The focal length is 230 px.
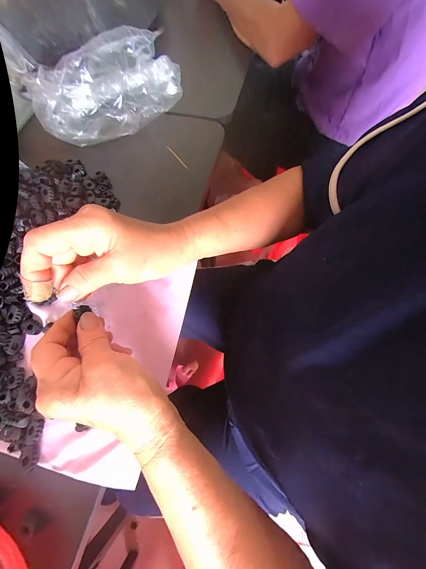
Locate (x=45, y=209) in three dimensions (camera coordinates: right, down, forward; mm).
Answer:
(-226, -100, 309)

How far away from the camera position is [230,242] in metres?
0.267

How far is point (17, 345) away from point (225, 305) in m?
0.314

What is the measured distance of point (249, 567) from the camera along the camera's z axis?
16.7 cm

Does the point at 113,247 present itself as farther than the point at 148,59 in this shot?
No

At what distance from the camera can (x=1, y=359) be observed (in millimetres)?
250

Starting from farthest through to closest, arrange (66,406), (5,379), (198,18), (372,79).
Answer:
(198,18) → (372,79) → (5,379) → (66,406)

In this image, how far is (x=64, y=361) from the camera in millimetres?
180

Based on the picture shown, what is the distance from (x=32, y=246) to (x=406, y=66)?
645 mm

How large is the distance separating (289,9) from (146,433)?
1.965 feet

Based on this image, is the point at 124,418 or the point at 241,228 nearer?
the point at 124,418

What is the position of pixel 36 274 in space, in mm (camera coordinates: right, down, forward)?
(-134, -7, 175)

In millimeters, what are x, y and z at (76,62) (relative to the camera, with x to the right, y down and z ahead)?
(-210, -340, 352)

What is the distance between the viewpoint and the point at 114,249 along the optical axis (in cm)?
17.9

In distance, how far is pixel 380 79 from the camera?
42.1 cm

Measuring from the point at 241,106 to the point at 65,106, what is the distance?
433 mm

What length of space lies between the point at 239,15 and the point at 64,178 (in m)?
0.420

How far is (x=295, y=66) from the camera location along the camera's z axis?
46.4 cm

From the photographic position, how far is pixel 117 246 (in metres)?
0.179

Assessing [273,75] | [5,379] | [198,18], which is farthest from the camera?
[198,18]

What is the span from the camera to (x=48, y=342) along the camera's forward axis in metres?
0.187

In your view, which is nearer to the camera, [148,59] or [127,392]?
[127,392]

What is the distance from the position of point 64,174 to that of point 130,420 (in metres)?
0.351
